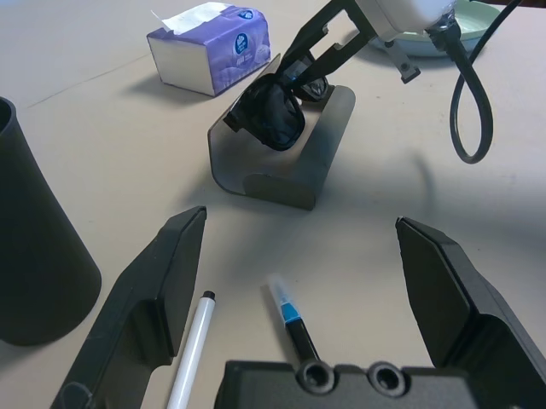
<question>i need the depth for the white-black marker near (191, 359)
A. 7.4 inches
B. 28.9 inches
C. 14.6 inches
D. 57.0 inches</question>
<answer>A</answer>
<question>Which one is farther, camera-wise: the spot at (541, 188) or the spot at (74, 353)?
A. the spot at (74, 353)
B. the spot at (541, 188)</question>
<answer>B</answer>
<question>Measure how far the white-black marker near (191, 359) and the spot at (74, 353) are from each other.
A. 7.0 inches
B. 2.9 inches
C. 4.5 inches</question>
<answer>B</answer>
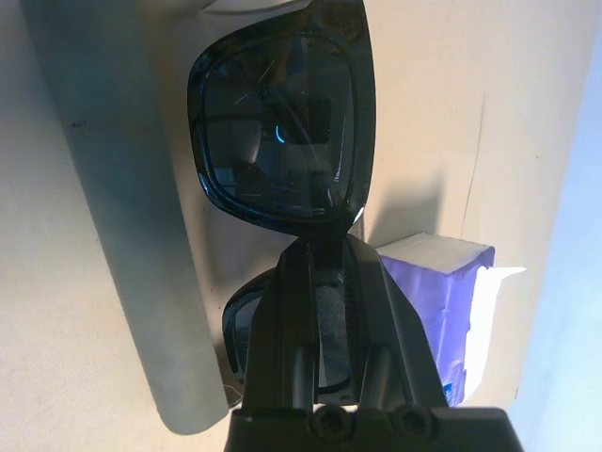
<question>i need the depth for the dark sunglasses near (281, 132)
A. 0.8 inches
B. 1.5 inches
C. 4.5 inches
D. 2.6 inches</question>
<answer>C</answer>
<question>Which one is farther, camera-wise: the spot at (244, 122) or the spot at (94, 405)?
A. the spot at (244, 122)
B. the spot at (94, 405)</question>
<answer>B</answer>
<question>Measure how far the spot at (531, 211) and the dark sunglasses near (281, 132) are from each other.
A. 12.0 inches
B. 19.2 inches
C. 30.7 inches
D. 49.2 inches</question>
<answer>B</answer>
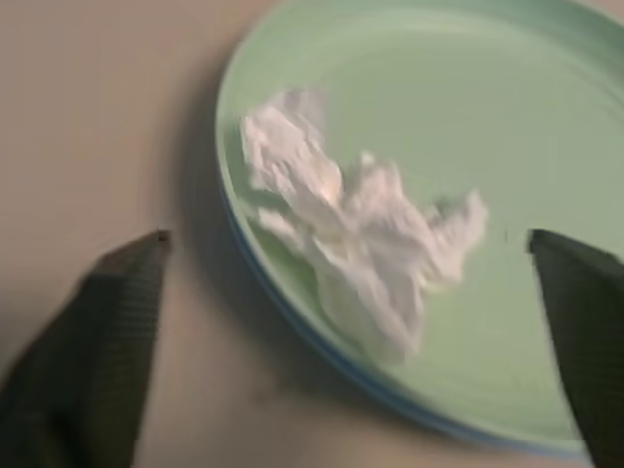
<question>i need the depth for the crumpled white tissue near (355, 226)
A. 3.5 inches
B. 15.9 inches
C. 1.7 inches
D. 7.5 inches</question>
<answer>D</answer>
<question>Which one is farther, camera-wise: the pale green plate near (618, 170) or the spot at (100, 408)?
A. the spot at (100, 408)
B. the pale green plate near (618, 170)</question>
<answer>B</answer>
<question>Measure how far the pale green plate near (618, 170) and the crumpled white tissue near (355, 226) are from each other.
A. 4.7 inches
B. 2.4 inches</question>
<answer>A</answer>
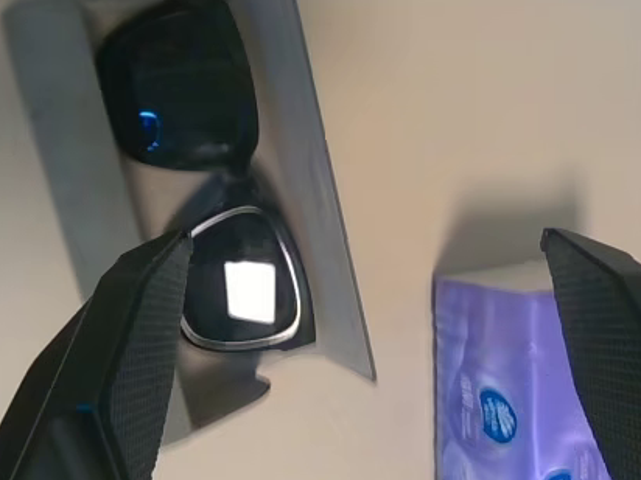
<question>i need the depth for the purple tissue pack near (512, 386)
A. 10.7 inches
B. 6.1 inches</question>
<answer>A</answer>
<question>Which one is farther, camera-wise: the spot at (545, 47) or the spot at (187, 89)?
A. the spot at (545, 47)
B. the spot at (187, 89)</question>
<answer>A</answer>
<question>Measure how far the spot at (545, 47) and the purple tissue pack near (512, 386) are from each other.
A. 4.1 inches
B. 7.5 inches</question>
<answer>B</answer>
